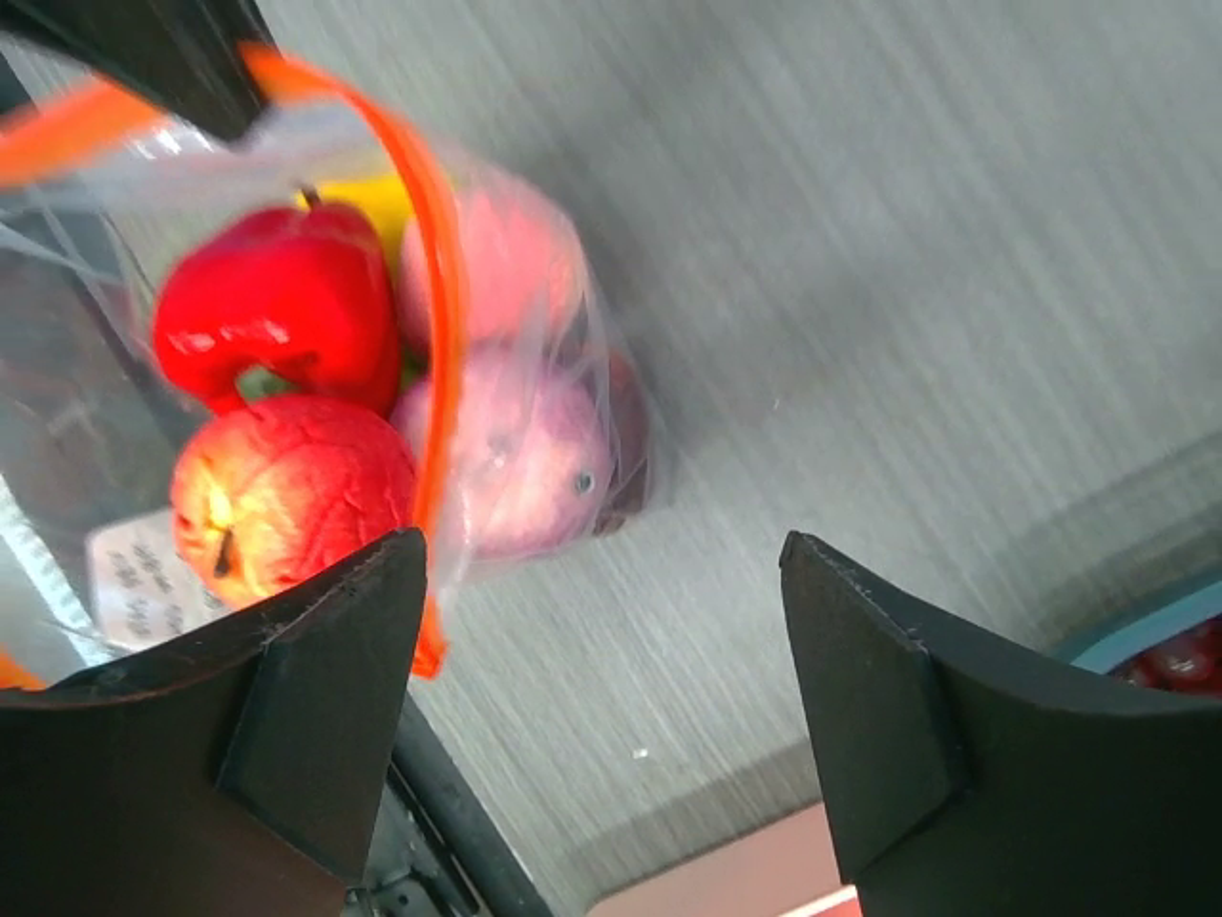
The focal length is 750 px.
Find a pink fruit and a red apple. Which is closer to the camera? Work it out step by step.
Pink fruit: pixel (531, 467), depth ≈ 24.9 cm
Red apple: pixel (287, 482), depth ≈ 19.6 cm
Comparison: 19.6 < 24.9
Answer: red apple
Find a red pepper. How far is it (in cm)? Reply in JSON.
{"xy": [287, 295], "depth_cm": 22.7}
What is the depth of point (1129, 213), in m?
0.331
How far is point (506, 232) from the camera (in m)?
0.271
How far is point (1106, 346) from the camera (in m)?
0.339
